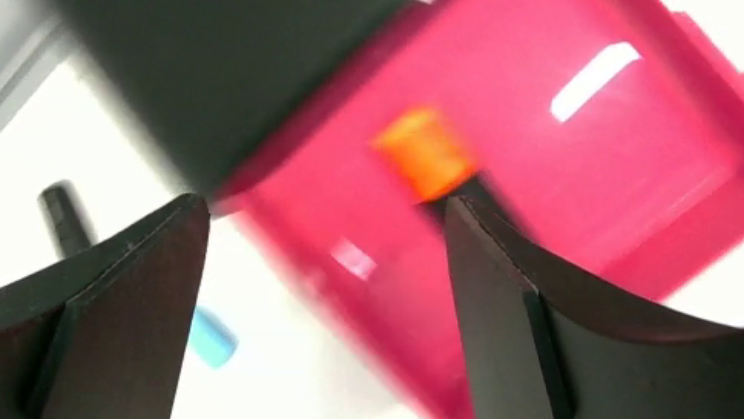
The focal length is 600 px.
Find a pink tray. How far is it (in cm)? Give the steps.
Pixel: (622, 140)
Endpoints: (340, 320), (691, 24)
Apparent span = sqrt((691 - 340)^2 + (320 - 24)^2) = 459 px
Actual span: about 16.6 cm
Depth = focal length * actual span / apparent span = 600 * 16.6 / 459 = 21.7 cm
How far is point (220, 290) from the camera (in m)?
0.405
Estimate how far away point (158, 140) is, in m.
0.215
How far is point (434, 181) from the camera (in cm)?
23.6
